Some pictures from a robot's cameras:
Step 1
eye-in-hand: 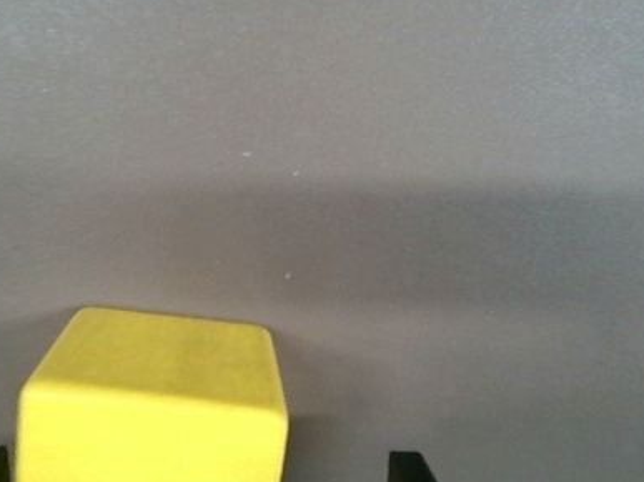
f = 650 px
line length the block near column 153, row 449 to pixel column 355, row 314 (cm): 6.7
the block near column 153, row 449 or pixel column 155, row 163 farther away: pixel column 155, row 163
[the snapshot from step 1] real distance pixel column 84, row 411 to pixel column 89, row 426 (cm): 0.3
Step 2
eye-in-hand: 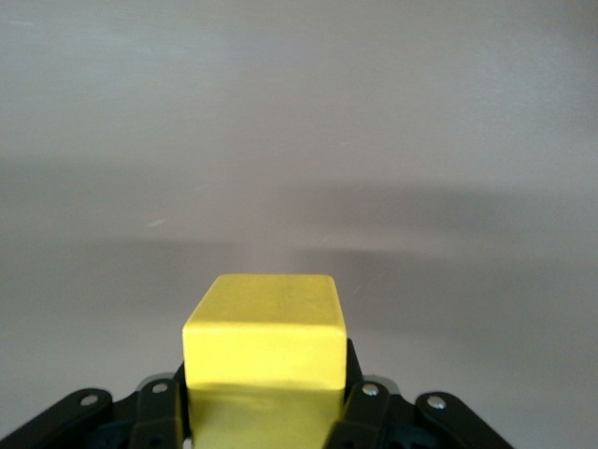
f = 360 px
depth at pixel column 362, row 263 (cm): 25.9
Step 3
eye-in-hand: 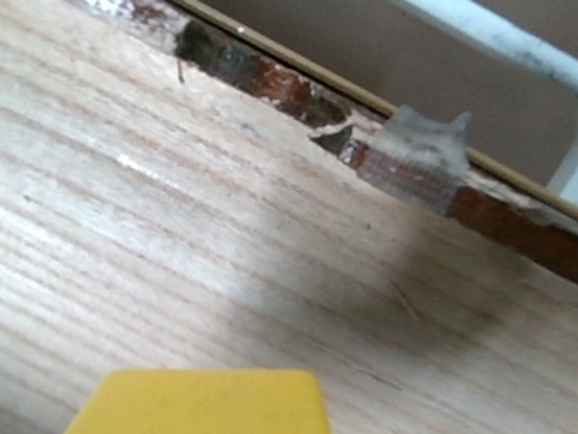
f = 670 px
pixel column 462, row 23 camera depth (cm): 16.6
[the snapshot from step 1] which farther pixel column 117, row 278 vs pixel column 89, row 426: pixel column 117, row 278
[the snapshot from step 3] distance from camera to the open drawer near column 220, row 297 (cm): 21.9
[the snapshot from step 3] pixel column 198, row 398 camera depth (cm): 13.3
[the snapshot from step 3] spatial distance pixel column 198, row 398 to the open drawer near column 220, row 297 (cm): 8.7
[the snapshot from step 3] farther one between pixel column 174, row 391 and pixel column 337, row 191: pixel column 337, row 191
